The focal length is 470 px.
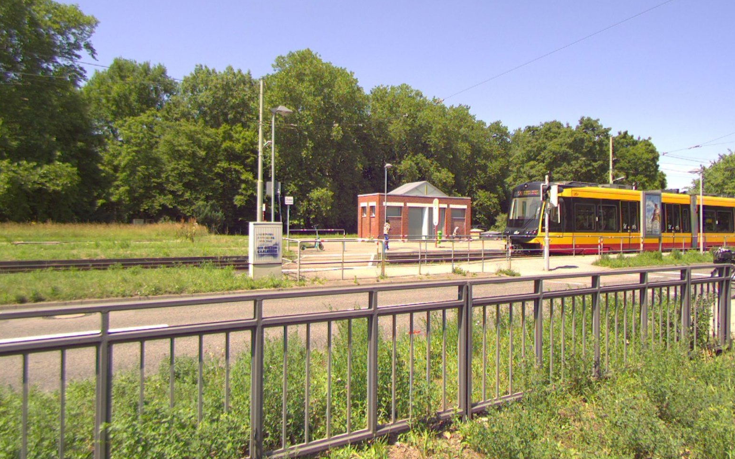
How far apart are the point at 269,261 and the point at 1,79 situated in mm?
38555

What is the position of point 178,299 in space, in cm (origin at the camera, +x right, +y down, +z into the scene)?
(-384, 137, 955)

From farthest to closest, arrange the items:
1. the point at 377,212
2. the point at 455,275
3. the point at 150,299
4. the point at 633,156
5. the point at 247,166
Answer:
the point at 633,156 > the point at 247,166 > the point at 377,212 > the point at 455,275 > the point at 150,299

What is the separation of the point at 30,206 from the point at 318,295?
3931 centimetres

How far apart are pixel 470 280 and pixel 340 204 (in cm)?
4868

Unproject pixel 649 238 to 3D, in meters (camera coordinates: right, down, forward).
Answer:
(15.01, 0.44, 24.68)

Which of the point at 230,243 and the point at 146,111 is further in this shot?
the point at 146,111

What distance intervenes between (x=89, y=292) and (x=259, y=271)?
11.7 feet

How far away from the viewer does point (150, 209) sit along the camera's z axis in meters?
55.6

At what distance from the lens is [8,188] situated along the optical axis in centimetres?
3485

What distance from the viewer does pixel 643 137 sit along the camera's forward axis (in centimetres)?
7289

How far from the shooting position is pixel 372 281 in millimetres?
12243

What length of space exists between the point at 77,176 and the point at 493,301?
3962 cm

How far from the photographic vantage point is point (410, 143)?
70.1 metres

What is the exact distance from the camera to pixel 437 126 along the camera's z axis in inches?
2837

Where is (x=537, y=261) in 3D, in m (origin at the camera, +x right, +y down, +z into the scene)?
(6.39, 1.17, 17.52)

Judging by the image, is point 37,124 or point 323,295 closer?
point 323,295

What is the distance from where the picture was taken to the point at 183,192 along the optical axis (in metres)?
47.0

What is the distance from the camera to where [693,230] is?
2688 cm

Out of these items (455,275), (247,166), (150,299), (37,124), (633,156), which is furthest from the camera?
(633,156)

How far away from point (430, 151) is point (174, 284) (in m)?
66.2

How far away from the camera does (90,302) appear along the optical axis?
29.5ft
